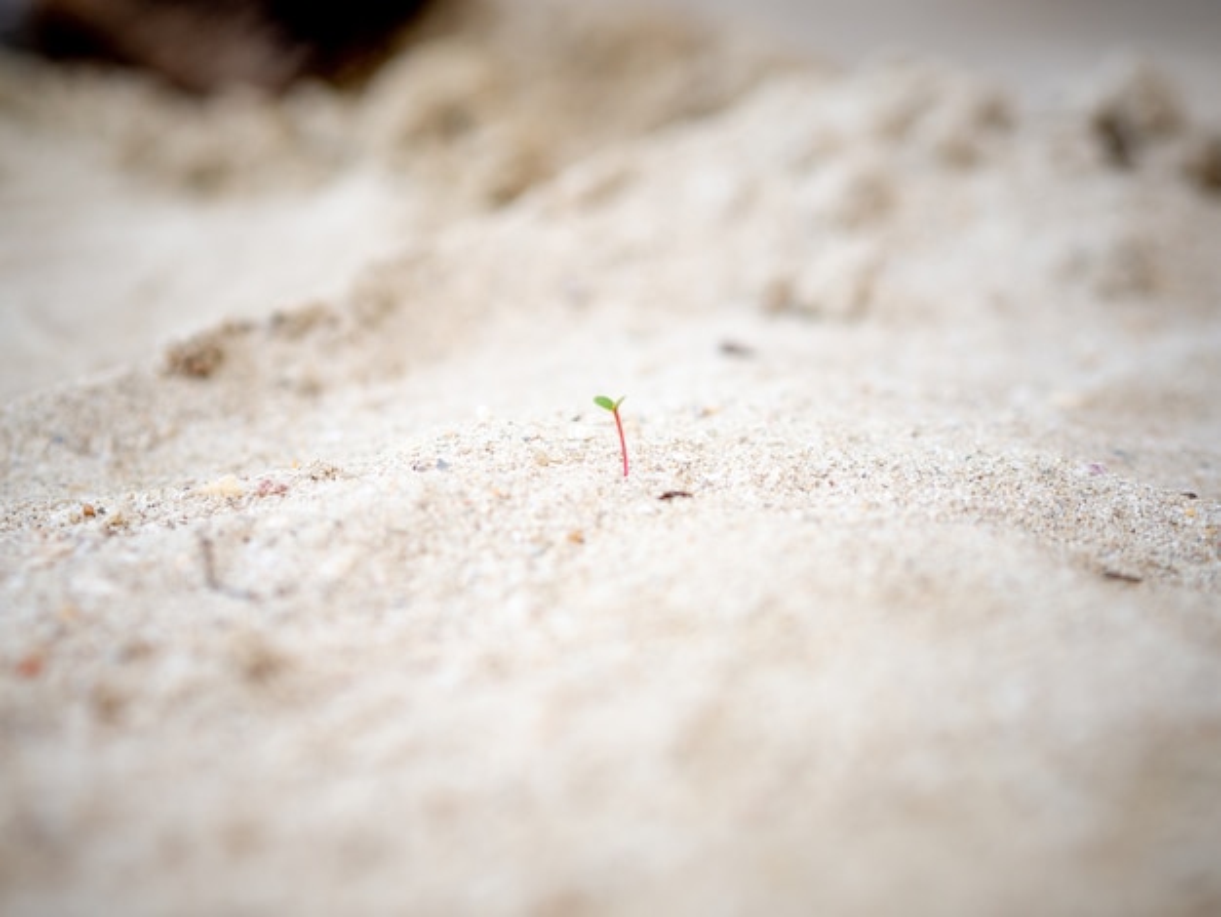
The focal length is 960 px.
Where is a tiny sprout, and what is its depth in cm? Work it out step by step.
Position in the image: (617, 424)
Edges: (603, 395), (627, 475)
Apparent span = √((627 − 603)² + (475 − 395)²) = 84 px
Actual span ≈ 2.5 cm
Distance from the camera = focal length × actual span ÷ apparent span = 960 × 2.5 ÷ 84 = 28.6 cm
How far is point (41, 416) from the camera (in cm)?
35.8
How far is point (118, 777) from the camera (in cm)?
18.6
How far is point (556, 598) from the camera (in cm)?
22.5
